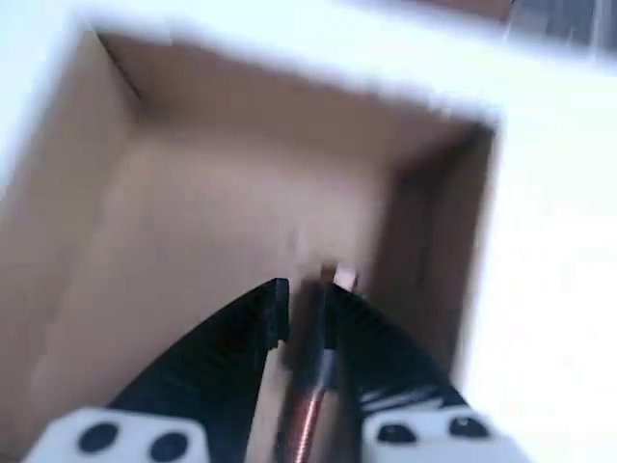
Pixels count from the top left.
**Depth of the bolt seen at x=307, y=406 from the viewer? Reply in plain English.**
The bolt seen at x=307, y=406 is at a depth of 164mm.

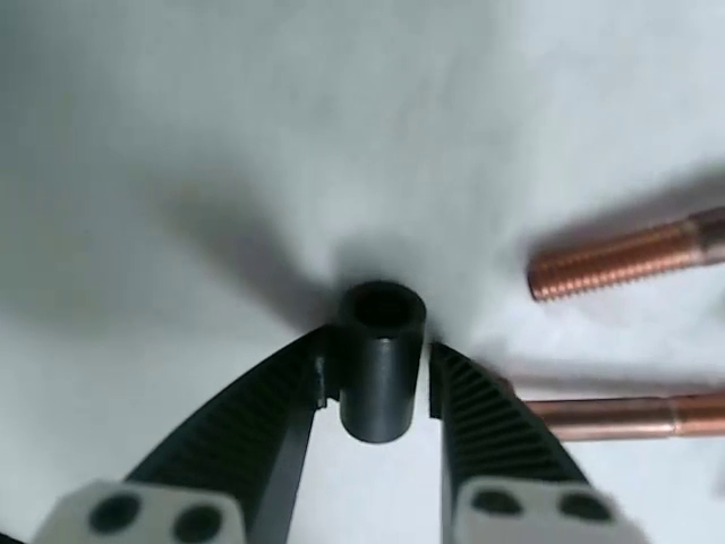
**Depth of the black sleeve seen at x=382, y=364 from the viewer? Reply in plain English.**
The black sleeve seen at x=382, y=364 is at a depth of 106mm.

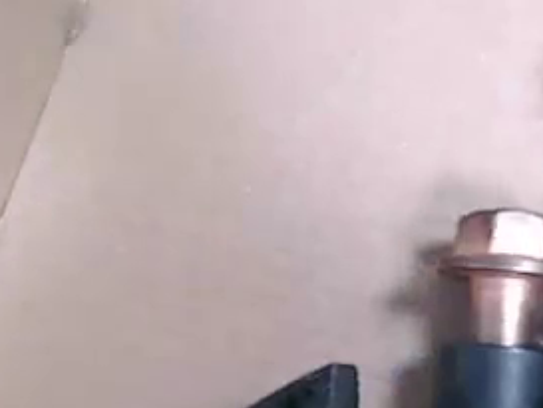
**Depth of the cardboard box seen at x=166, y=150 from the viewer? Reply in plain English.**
The cardboard box seen at x=166, y=150 is at a depth of 181mm.

